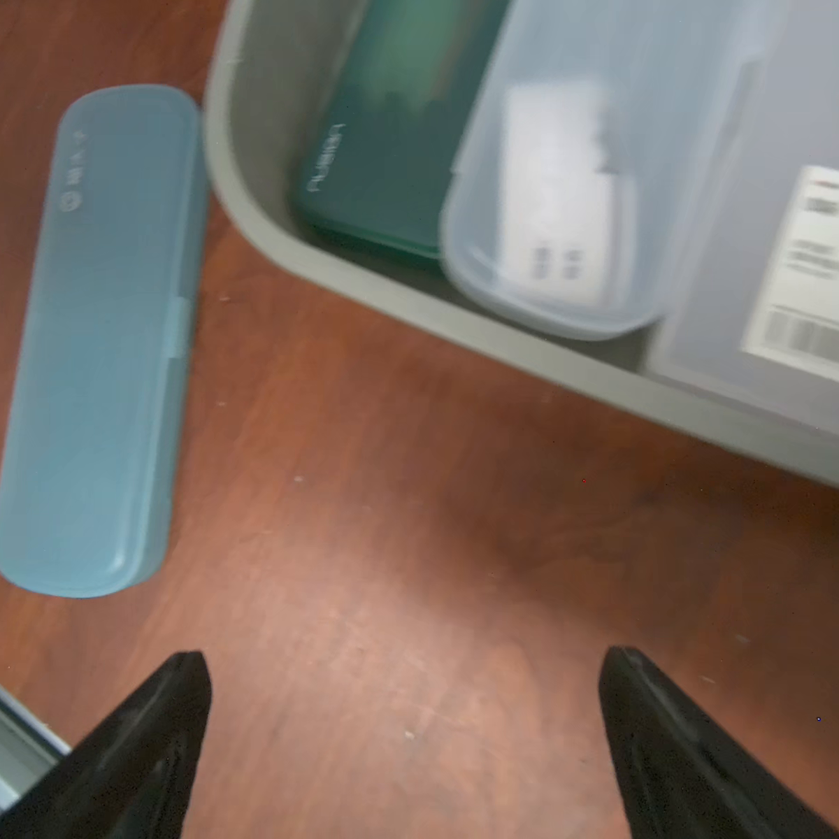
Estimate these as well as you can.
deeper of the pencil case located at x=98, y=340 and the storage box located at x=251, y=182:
the pencil case
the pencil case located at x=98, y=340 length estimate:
22cm
